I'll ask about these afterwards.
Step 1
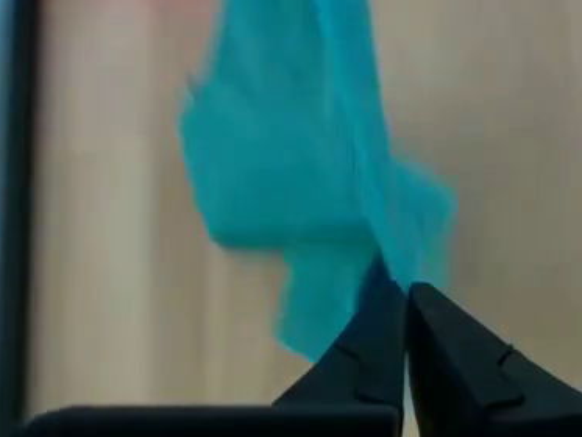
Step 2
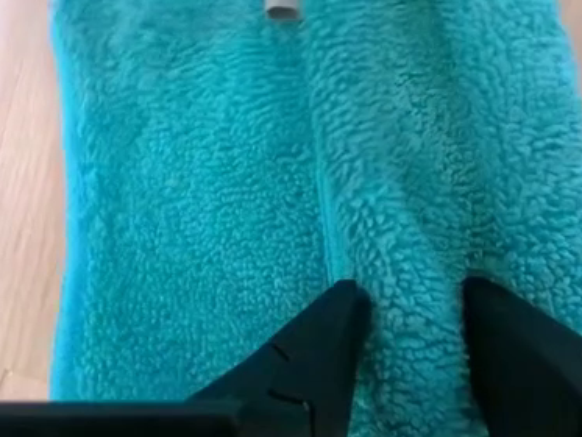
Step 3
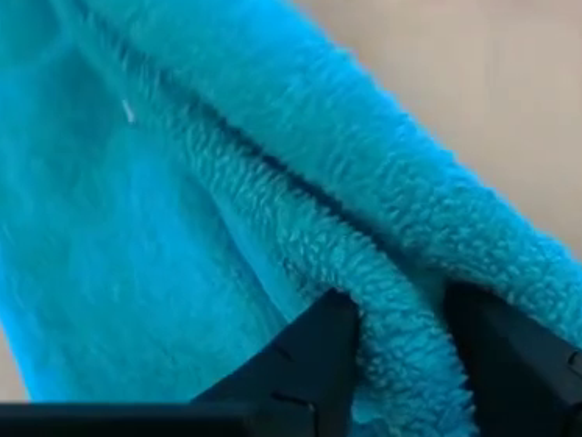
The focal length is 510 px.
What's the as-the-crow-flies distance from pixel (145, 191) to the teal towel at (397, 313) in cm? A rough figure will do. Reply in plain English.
It's about 7 centimeters.
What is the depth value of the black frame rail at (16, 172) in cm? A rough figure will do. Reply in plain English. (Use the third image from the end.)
Maybe 41 centimeters.
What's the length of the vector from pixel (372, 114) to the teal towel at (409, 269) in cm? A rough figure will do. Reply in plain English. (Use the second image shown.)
It's about 3 centimeters.
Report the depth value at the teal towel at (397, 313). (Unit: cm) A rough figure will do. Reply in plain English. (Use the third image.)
Looks like 9 centimeters.
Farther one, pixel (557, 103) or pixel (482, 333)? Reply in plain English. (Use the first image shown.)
Pixel (557, 103) is further.
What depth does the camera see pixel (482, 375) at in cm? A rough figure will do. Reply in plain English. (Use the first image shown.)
About 6 centimeters.
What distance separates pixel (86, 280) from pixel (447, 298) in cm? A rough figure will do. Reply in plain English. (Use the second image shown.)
Just about 8 centimeters.
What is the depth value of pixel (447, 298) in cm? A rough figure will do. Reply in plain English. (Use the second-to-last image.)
Somewhere near 9 centimeters.
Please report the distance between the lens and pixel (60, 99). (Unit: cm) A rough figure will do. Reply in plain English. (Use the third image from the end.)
Its depth is about 42 centimeters.
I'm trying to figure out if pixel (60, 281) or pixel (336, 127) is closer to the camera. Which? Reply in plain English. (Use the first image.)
Pixel (336, 127) is closer.
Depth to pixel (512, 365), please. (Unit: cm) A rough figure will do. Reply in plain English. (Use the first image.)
It's roughly 6 centimeters from the lens.
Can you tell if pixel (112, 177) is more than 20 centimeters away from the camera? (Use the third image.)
no
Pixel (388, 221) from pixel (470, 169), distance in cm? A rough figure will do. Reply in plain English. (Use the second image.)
Approximately 2 centimeters.
